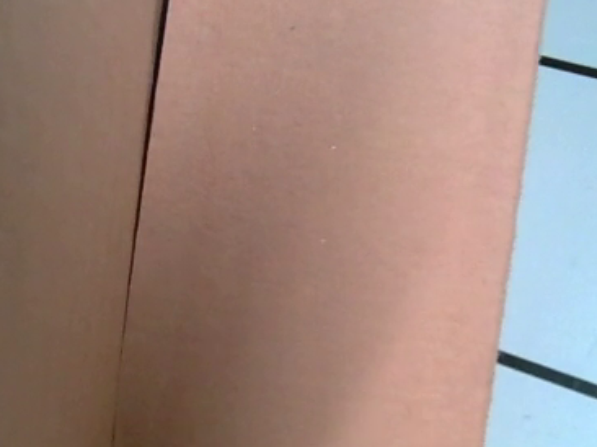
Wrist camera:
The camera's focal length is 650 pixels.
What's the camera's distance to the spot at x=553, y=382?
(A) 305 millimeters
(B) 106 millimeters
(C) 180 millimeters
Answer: C
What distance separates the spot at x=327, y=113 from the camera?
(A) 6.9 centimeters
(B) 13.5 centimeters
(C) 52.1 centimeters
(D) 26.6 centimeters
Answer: A
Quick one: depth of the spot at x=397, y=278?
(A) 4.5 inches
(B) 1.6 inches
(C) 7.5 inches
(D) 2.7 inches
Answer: D
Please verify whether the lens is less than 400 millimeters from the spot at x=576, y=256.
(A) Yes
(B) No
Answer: A
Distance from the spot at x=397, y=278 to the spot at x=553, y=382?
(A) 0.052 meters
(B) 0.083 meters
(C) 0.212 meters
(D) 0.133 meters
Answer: D
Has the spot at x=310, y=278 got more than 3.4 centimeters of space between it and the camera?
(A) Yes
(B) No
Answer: A
